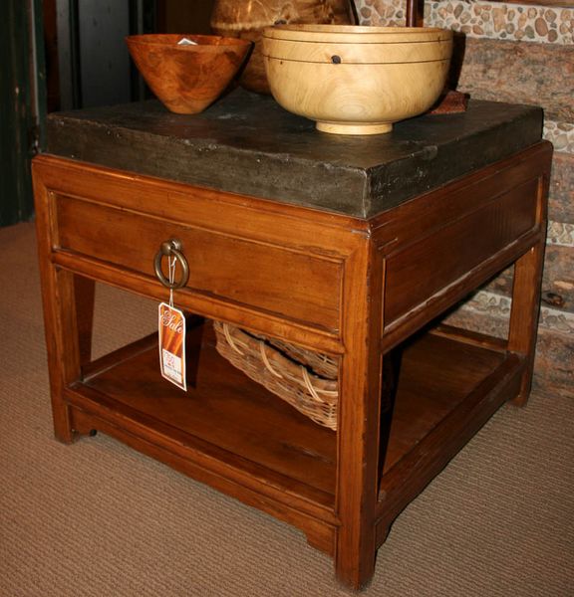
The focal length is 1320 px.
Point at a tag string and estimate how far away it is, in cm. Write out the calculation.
Location: (171, 278)
Edges: (170, 256), (171, 306)
Apparent span = sqrt((171 - 170)^2 + (306 - 256)^2) = 50 px
Physical span: about 7.0 cm
Depth = focal length * physical span / apparent span = 1320 * 7.0 / 50 = 184.8 cm
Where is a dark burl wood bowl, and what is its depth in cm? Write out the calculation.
Location: (187, 67)
Edges: (136, 65), (238, 70)
Apparent span = sqrt((238 - 136)^2 + (70 - 65)^2) = 102 px
Physical span: about 14.4 cm
Depth = focal length * physical span / apparent span = 1320 * 14.4 / 102 = 186.4 cm
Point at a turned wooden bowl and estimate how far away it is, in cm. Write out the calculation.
Location: (357, 73)
Edges: (267, 73), (446, 75)
Apparent span = sqrt((446 - 267)^2 + (75 - 73)^2) = 179 px
Physical span: about 23.2 cm
Depth = focal length * physical span / apparent span = 1320 * 23.2 / 179 = 171.1 cm
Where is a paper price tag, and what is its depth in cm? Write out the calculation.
Location: (172, 344)
Edges: (168, 304), (178, 387)
Apparent span = sqrt((178 - 168)^2 + (387 - 304)^2) = 84 px
Physical span: about 11.6 cm
Depth = focal length * physical span / apparent span = 1320 * 11.6 / 84 = 182.3 cm
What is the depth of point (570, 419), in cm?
219.9
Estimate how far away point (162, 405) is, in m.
2.031
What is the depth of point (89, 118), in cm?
186.3
